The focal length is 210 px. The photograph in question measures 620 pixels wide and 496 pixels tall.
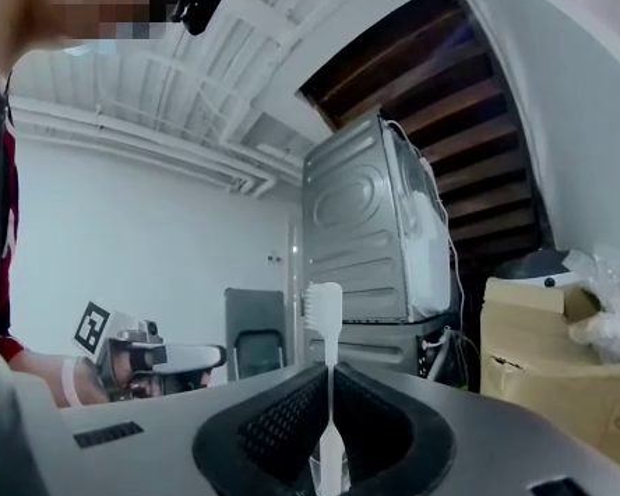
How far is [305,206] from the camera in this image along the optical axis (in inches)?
38.88

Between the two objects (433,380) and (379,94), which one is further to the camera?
(379,94)

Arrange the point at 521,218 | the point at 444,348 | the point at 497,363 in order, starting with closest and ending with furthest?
the point at 497,363 < the point at 444,348 < the point at 521,218

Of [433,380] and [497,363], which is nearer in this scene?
[497,363]

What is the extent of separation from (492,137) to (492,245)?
1.04 metres

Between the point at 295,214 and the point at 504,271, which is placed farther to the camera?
the point at 295,214

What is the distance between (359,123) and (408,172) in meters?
0.30

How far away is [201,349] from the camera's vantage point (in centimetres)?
21.5

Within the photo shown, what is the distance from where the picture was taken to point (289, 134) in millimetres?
1975

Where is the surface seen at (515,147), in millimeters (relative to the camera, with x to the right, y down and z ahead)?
(1454, -757, 1018)

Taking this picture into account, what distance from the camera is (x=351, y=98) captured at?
4.482 ft

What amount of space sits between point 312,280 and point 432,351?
0.53 m

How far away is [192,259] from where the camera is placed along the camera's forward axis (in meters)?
1.90

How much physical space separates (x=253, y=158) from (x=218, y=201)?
23.78 inches

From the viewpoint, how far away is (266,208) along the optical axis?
2551 mm

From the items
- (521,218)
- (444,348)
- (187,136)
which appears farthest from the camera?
(187,136)

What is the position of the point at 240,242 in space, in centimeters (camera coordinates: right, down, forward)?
(-74.2, -6.1, 224.8)

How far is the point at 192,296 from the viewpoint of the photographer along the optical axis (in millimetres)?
1805

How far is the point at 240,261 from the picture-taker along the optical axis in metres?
2.19

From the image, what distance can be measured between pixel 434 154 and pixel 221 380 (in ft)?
8.47

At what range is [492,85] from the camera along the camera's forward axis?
0.84 m

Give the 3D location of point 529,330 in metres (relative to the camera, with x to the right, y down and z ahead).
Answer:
(0.449, 0.172, 0.279)

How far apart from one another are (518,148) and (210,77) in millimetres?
2377
